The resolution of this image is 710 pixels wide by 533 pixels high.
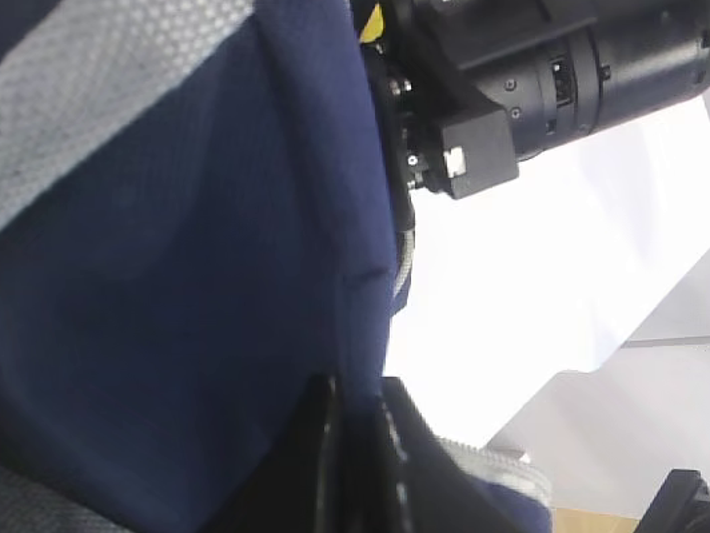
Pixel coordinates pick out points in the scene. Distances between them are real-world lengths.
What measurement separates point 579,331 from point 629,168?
19.3cm

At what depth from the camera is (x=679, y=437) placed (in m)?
1.122

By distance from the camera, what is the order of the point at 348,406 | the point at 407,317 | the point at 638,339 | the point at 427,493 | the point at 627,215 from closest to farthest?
the point at 427,493 < the point at 348,406 < the point at 407,317 < the point at 627,215 < the point at 638,339

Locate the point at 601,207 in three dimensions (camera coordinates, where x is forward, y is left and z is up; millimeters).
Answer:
(573, -213, 51)

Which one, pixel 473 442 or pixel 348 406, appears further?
pixel 473 442

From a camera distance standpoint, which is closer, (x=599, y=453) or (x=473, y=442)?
(x=473, y=442)

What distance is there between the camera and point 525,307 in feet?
1.564

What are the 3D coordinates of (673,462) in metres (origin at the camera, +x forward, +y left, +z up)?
(1.159, -0.548, -0.337)

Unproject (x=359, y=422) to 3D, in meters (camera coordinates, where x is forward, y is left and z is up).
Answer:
(0.106, -0.001, -0.025)

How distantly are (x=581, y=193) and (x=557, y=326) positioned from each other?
0.125 metres

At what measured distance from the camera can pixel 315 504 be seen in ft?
0.254

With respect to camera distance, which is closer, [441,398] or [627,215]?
[441,398]

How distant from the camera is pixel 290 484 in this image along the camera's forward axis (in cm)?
8.2

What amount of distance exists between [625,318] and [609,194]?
11.0 cm

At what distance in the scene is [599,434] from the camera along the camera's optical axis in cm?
122.4

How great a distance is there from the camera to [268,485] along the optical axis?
0.268ft

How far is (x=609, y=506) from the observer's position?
1307 millimetres

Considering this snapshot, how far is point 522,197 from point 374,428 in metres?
0.423

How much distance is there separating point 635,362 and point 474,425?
780 millimetres

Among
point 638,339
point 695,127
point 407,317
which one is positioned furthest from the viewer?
point 638,339

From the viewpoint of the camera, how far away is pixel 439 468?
3.39 inches

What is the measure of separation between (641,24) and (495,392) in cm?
27.8

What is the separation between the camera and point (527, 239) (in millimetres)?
492
